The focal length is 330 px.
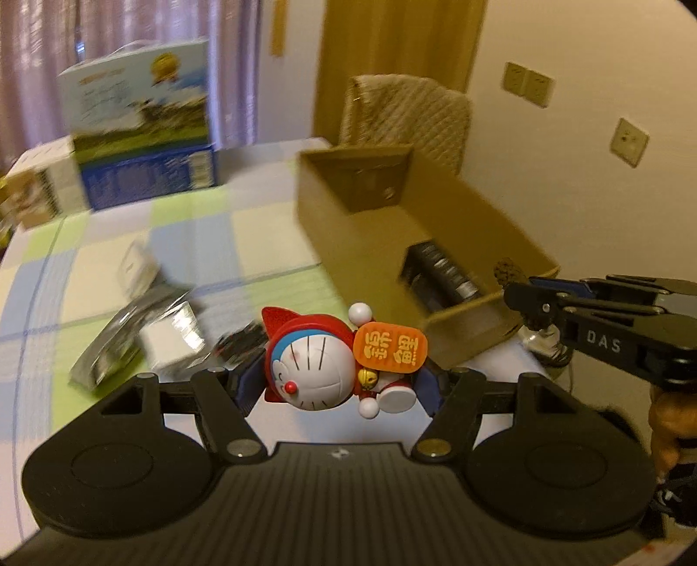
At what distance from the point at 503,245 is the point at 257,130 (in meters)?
1.390

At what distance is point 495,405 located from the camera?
86mm

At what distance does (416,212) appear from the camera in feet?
1.914

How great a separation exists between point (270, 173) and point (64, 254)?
45.8 centimetres

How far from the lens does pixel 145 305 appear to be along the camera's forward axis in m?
0.328

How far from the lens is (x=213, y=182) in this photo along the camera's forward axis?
1.963ft

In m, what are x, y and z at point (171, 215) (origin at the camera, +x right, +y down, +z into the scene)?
(-0.304, -0.110, 0.529)

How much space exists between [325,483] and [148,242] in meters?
0.537

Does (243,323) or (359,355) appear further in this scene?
(243,323)

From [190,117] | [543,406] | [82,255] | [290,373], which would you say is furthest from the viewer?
[190,117]

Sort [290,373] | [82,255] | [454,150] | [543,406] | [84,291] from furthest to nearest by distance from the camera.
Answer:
[454,150] → [82,255] → [84,291] → [290,373] → [543,406]

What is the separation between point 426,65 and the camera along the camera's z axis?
78.5cm

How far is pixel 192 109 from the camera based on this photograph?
48.4cm

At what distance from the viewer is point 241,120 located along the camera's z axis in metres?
1.440

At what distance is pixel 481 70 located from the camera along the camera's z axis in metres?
0.803

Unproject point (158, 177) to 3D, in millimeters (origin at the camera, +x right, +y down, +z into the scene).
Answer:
(-349, -190, 538)

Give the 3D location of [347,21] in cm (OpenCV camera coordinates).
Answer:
(2.0, -62.8, 62.0)

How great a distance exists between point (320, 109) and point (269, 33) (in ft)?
1.845

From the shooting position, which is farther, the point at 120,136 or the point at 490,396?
the point at 120,136

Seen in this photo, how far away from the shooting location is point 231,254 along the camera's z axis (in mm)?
481

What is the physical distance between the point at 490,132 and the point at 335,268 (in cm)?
77.6

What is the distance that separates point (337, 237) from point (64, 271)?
0.461m

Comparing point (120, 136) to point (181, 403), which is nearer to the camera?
point (181, 403)
